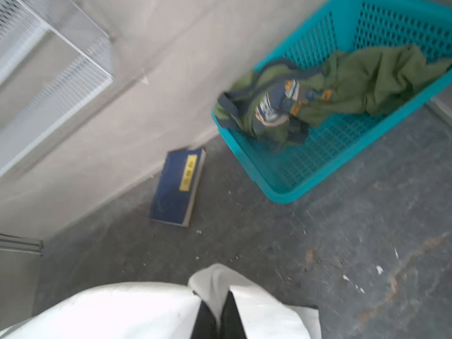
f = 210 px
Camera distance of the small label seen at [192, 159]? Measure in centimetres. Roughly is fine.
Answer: I'd say 55 cm.
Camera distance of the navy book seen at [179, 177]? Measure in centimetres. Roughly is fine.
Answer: I'd say 55 cm.
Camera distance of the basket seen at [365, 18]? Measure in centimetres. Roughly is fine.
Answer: I'd say 40 cm.
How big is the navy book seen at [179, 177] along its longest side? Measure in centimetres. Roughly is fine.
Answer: I'd put the navy book seen at [179, 177] at 18 cm.
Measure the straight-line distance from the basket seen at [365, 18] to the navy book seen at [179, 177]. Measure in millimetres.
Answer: approx 496 mm
